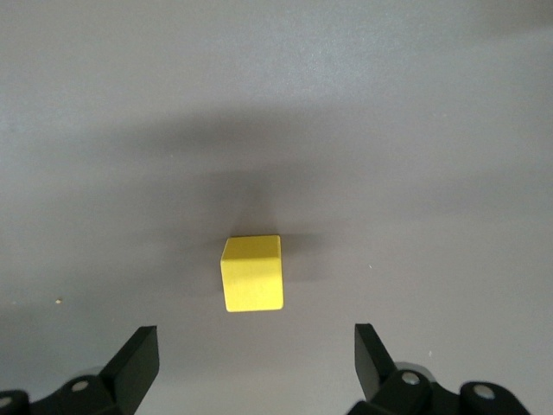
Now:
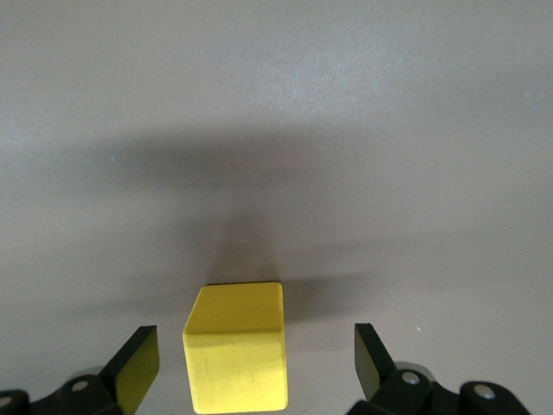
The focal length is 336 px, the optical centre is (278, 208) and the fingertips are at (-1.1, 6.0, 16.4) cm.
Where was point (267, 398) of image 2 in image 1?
[271, 301]
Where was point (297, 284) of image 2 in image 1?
[292, 236]
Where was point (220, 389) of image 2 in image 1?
[242, 295]
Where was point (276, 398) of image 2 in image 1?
[276, 301]
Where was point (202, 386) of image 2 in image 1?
[232, 293]
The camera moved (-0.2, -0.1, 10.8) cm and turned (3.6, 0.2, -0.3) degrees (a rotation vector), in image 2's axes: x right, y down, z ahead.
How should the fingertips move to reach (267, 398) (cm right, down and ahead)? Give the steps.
Same point in image 1: (271, 301)
Lens distortion: small
Without the rotation = (271, 301) rotated by (-3.6, -0.2, 0.3) degrees = (269, 324)
Parallax in y = 324 - 398 = -74 px
Pixels from centre = 324 - 208 = 116 px
Depth = (focal length * move down - pixels from centre * move ahead) / parallax = (336 * (-0.1) - 116 * 10.8) / (-74) = (-33.6 - 1252.8) / (-74) = -1286.4 / (-74) = 17.4 cm
Right of the camera = (x - centre x) * depth / focal length = (267 - 278) * 17.4 / 336 = -0.6 cm
Down from the camera = (y - centre y) * depth / focal length = (398 - 208) * 17.4 / 336 = 9.8 cm
From the fingertips = (right, down, depth) - fingertips = (-0.6, 9.8, 17.4) - (-1.1, 6.0, 16.4) = (0.5, 3.8, 1.0) cm
Is that point where the fingertips would close? no
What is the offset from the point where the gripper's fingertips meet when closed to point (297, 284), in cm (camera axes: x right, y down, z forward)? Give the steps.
Same point in image 1: (292, 236)
Lens distortion: small
Without the rotation = (292, 236) rotated by (-3.6, -0.2, 0.3) degrees = (291, 257)
Parallax in y = 257 - 284 = -27 px
Pixels from centre = 257 - 208 = 49 px
Depth = (focal length * move down - pixels from centre * move ahead) / parallax = (336 * (-0.1) - 49 * 10.8) / (-27) = (-33.6 - 529.2) / (-27) = -562.8 / (-27) = 20.8 cm
Right of the camera = (x - centre x) * depth / focal length = (297 - 278) * 20.8 / 336 = 1.2 cm
Down from the camera = (y - centre y) * depth / focal length = (284 - 208) * 20.8 / 336 = 4.7 cm
From the fingertips = (right, down, depth) - fingertips = (1.2, 4.7, 20.8) - (-1.1, 6.0, 16.4) = (2.3, -1.3, 4.4) cm
Is that point where the fingertips would close? no
